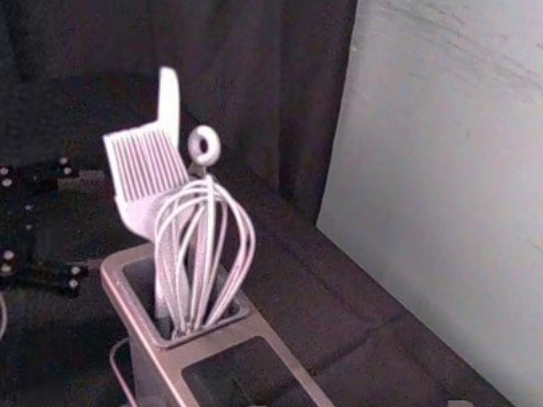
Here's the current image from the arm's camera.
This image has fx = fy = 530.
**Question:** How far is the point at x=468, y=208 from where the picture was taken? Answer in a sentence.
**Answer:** Relative to the camera, the point at x=468, y=208 sits at a depth of 77.4 cm.

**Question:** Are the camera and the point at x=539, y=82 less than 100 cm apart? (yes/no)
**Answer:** Yes

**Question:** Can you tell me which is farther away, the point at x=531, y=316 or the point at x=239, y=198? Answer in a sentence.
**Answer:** Between the point at x=531, y=316 and the point at x=239, y=198, the more distant from the lens is the point at x=531, y=316.

